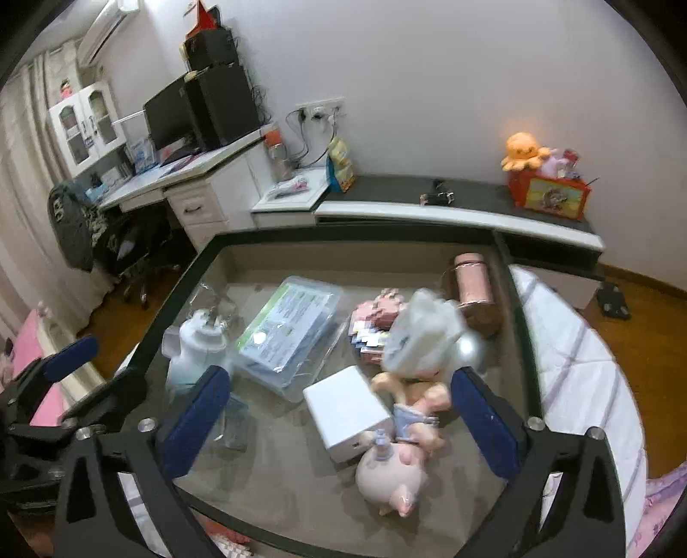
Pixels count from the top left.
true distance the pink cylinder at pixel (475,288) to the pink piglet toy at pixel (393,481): 135 millimeters
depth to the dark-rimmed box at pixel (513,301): 149 millimeters
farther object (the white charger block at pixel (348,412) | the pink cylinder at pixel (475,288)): the pink cylinder
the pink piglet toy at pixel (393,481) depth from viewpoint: 100 millimeters
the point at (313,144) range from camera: 1125 millimeters
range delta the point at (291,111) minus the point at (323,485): 895 millimeters
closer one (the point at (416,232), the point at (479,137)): the point at (416,232)
